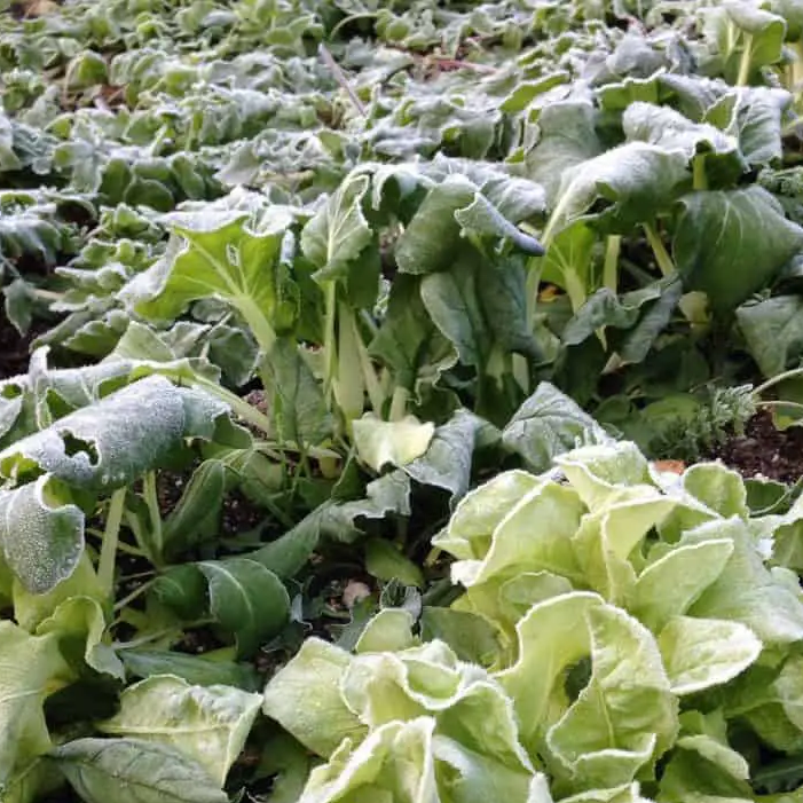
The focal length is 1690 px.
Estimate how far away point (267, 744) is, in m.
0.994
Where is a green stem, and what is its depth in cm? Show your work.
Location: (111, 542)
Edge pixels: (105, 596), (121, 487)
Apparent size = √((121 − 105)² + (596 − 487)²) = 110 px
Physical size ≈ 6.7 cm
Depth = focal length × physical size / apparent size = 1690 × 6.7 / 110 = 102.9 cm
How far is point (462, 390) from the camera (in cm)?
115.2
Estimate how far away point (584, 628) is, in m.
0.861
